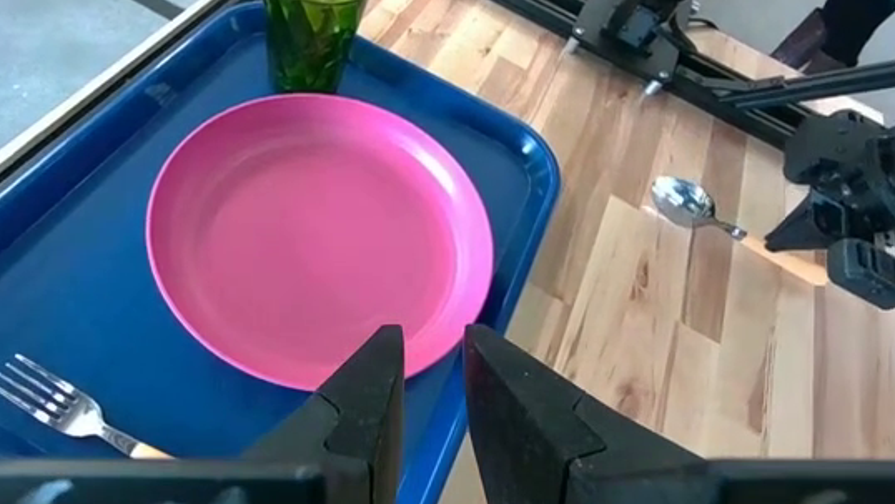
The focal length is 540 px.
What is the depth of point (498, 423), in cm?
8.3
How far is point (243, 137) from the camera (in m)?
0.431
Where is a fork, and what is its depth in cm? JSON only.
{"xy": [37, 391], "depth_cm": 32.8}
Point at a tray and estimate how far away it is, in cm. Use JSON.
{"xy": [32, 286], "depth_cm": 35.9}
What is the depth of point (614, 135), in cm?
57.8
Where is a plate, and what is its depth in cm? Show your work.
Location: (316, 222)
Opposite edges: (150, 264), (487, 214)
Apparent size = √((487 - 150)² + (264 - 214)²) = 341 px
Physical size ≈ 25.0 cm
Distance = focal length · physical size / apparent size = 540 · 25.0 / 341 = 39.6 cm
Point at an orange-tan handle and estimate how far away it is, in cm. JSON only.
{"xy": [797, 266], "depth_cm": 54.0}
